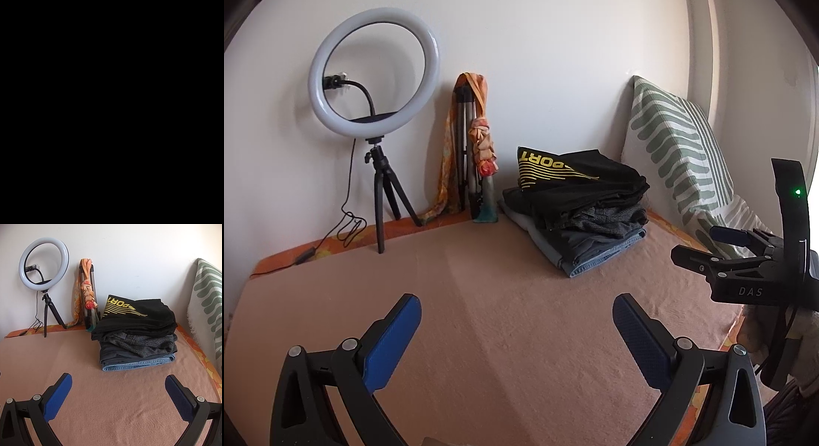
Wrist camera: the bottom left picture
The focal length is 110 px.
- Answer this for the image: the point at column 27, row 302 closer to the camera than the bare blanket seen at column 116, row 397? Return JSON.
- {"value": false}
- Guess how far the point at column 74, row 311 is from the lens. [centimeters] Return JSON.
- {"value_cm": 56.3}
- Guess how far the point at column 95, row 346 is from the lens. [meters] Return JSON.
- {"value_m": 0.417}
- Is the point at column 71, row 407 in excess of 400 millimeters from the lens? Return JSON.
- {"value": false}
